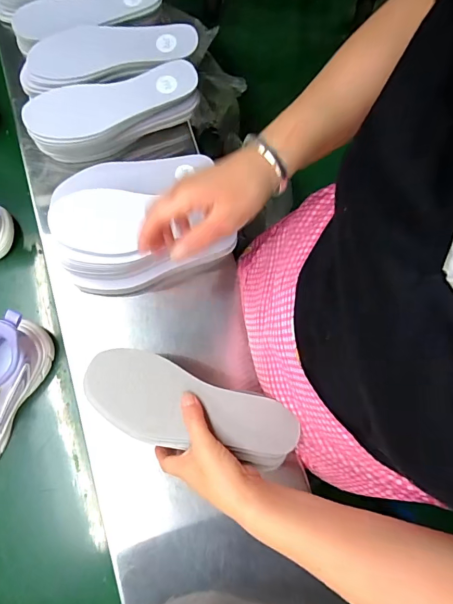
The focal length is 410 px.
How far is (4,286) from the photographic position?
500 millimetres

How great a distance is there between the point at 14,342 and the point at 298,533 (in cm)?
32.6

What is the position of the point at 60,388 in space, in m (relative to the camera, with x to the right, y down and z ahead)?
(-0.220, 0.112, 0.486)

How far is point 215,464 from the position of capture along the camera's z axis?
1.196ft

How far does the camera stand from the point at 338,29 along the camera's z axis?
164.9cm

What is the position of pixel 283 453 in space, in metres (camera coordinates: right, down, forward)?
(0.046, 0.147, 0.409)

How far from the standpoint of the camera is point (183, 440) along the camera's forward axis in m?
0.397

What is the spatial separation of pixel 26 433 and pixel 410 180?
1.583ft

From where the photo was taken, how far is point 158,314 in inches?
19.71

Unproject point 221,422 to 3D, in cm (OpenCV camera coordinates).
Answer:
(-1.3, 11.9, 40.7)

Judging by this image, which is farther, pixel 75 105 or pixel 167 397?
pixel 75 105

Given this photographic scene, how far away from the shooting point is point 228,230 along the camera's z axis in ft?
1.111

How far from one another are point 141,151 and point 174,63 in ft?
0.378

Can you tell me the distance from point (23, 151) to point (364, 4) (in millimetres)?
1380

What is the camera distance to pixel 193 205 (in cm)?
33.0

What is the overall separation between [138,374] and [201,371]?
16.1 cm

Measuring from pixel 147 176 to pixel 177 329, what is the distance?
0.206 m

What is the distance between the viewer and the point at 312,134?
34.2cm

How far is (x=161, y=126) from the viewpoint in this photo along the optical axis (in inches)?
21.23

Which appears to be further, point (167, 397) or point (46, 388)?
point (46, 388)
